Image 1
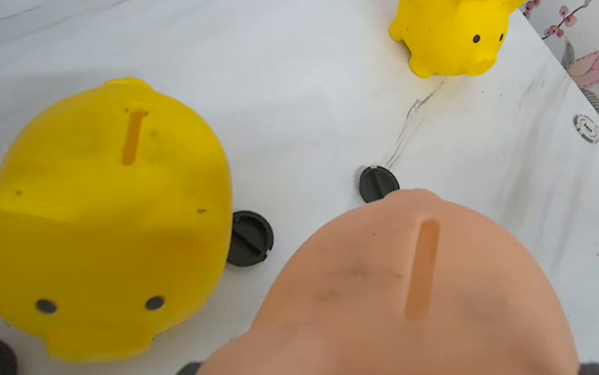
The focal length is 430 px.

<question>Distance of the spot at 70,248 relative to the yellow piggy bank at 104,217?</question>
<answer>14 mm</answer>
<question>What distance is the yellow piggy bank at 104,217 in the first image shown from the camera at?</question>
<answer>187 mm</answer>
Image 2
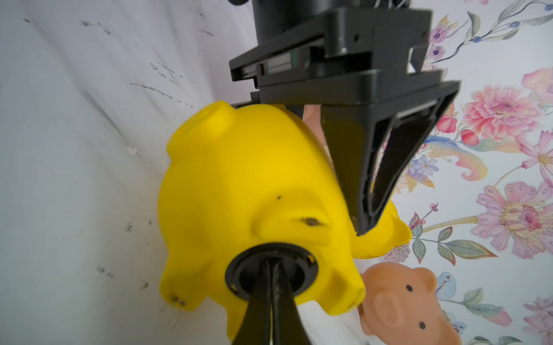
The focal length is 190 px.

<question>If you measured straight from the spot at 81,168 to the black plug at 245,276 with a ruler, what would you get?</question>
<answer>99 mm</answer>
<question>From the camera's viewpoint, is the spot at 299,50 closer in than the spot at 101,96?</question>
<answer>yes</answer>
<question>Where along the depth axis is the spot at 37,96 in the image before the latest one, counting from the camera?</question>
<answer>312 mm</answer>
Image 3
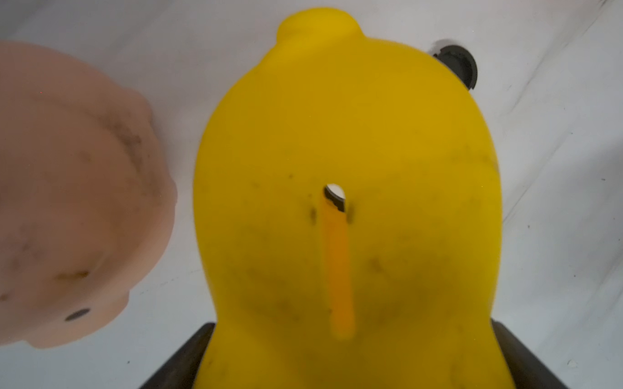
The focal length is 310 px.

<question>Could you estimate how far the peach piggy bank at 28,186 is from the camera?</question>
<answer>110 mm</answer>
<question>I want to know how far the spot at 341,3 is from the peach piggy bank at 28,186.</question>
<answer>174 mm</answer>
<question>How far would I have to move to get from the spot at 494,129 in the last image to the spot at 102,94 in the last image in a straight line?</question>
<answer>229 mm</answer>
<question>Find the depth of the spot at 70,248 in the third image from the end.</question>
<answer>185 mm</answer>
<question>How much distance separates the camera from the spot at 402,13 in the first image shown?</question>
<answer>408 mm</answer>
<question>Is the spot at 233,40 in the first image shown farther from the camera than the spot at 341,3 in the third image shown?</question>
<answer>yes</answer>
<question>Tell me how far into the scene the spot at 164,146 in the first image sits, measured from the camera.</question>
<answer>208 mm</answer>
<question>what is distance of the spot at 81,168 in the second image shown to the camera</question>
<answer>101 mm</answer>
